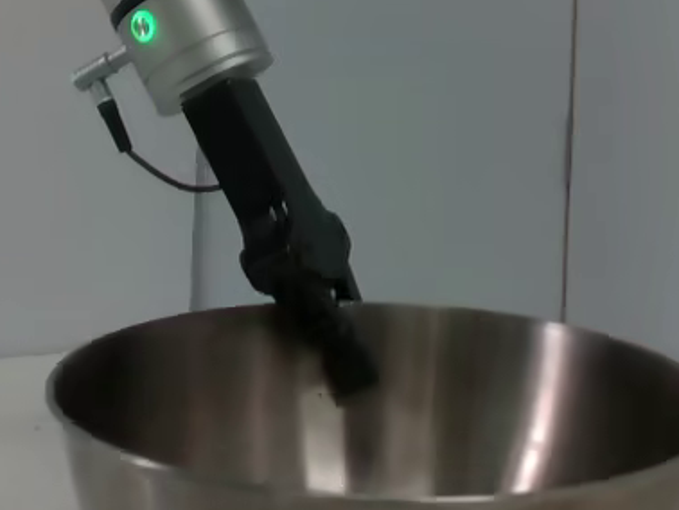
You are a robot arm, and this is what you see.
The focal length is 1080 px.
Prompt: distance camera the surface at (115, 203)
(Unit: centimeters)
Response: Estimated at 88.8 cm.

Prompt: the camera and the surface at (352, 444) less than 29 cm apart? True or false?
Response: false

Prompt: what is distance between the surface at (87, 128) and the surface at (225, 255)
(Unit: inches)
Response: Close to 6.3 in.

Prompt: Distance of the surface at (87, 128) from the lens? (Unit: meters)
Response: Roughly 0.861 m.

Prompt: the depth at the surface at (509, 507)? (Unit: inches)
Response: The depth is 10.3 in.

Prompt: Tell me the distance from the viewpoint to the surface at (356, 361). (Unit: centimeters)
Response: I'd estimate 44.8 cm.

